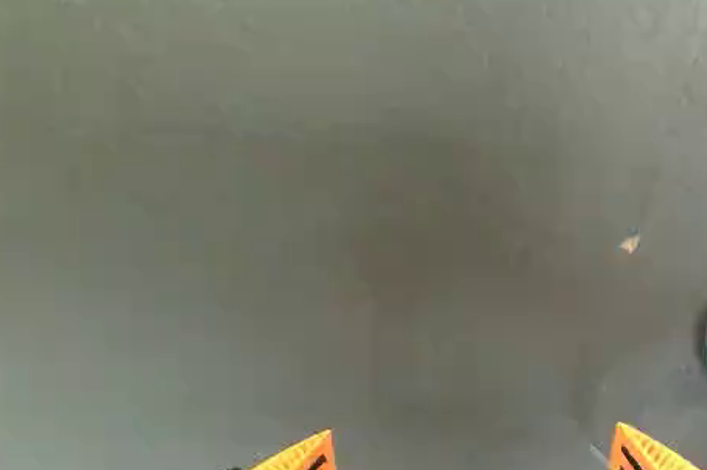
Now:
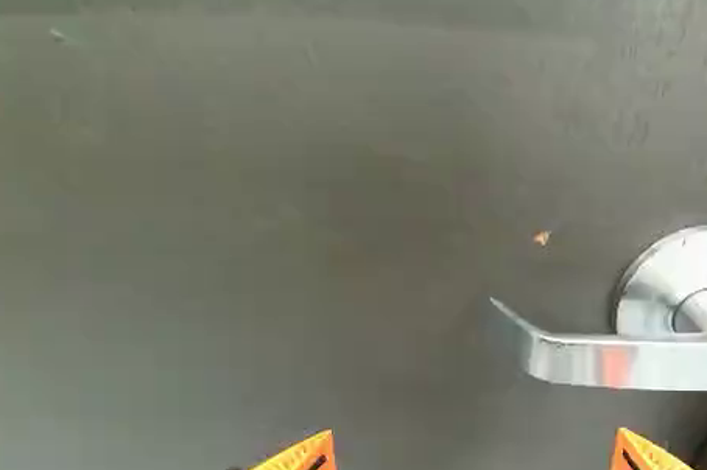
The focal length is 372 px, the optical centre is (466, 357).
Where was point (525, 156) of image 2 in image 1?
[619, 143]
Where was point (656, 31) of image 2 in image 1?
out of view
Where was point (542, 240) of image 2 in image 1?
[629, 247]
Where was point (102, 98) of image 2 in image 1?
[107, 70]
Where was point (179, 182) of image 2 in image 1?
[198, 173]
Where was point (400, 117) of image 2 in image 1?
[467, 92]
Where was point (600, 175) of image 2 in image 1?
out of view
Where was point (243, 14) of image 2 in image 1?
out of view
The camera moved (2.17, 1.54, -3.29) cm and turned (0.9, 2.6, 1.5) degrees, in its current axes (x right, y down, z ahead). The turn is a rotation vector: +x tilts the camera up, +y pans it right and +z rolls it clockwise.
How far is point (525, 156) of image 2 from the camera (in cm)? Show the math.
Match in image 1: (619, 143)
Lens distortion: small
Corrected for the turn = (619, 143) rotated by (-0.9, -2.6, -1.5) degrees = (593, 151)
Parallax in x = 593 − 525 = 68 px
Pixels from centre = 593 − 466 = 127 px
Depth = (focal length × move right − pixels from centre × move ahead) / parallax = (372 × 2.17 − 127 × (-3.29)) / 68 = (807.24 − (-417.83)) / 68 = 1225.07 / 68 = 18.0 cm
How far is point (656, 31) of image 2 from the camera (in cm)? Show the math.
Match in image 1: out of view, so can't triangulate
Estimated depth ≈ 15.5 cm
